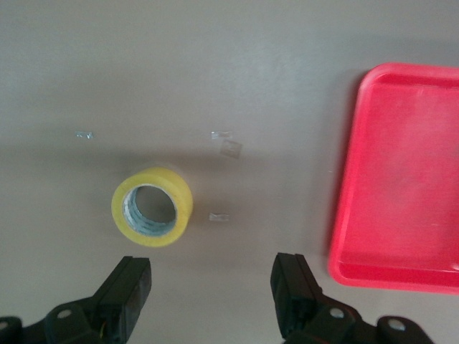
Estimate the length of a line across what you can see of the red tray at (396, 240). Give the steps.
Actual size ≈ 33.3 cm
Edge pixels: (393, 288), (410, 64)
Apparent size = √((410 − 393)² + (288 − 64)²) = 225 px
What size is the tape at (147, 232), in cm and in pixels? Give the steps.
Actual size ≈ 11.4 cm
Edge pixels: (118, 226), (190, 190)
Apparent size = √((190 − 118)² + (226 − 190)²) = 80 px
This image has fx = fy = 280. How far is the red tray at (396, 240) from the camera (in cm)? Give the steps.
Distance = focal length × actual size ÷ apparent size = 280 × 33.3 ÷ 225 = 41.4 cm
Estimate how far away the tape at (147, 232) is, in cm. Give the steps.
Distance = focal length × actual size ÷ apparent size = 280 × 11.4 ÷ 80 = 39.9 cm
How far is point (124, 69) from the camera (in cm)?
39.2
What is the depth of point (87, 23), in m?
0.38
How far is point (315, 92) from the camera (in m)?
0.40
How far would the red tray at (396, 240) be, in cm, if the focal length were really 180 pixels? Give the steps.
Distance = focal length × actual size ÷ apparent size = 180 × 33.3 ÷ 225 = 26.6 cm
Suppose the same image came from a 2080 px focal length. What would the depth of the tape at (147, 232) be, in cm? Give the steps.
Distance = focal length × actual size ÷ apparent size = 2080 × 11.4 ÷ 80 = 296.4 cm
